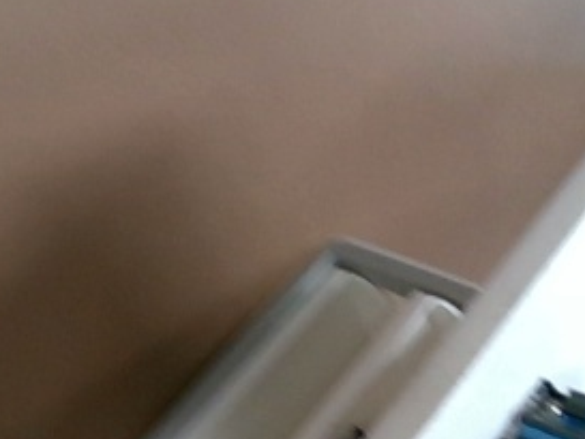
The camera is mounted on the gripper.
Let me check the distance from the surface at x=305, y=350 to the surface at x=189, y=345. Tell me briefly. Roughly 0.065 meters in a straight line.
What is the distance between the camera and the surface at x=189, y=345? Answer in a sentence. It's roughly 0.462 meters from the lens.
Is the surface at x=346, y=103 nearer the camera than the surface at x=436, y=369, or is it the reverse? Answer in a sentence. The surface at x=436, y=369 is in front.
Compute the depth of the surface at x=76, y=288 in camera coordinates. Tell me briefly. Maybe 0.393 meters.
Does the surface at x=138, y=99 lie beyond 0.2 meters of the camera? Yes
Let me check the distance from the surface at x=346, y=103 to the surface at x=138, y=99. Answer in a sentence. The distance is about 0.152 meters.
